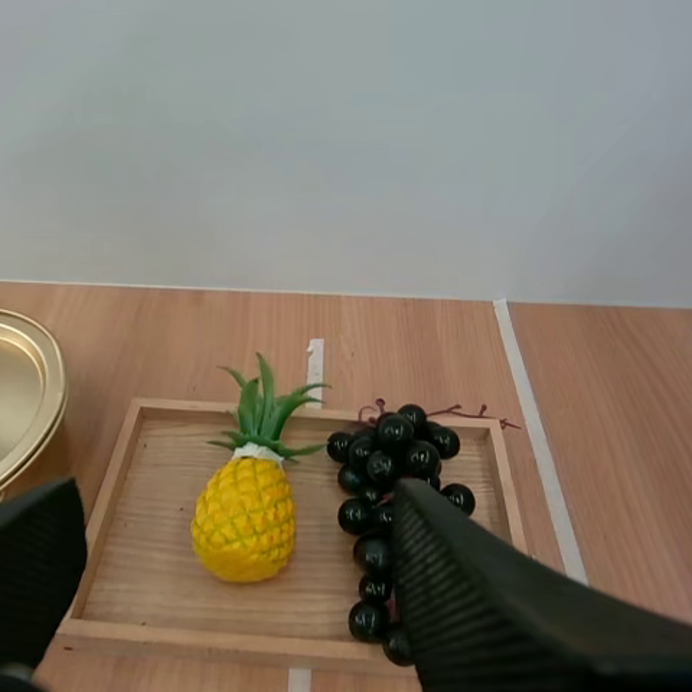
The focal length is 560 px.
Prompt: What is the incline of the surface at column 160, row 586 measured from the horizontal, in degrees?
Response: 0

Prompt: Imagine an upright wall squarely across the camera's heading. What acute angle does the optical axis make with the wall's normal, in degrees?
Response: 46

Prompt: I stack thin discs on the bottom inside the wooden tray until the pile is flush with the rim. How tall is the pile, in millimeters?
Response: 16

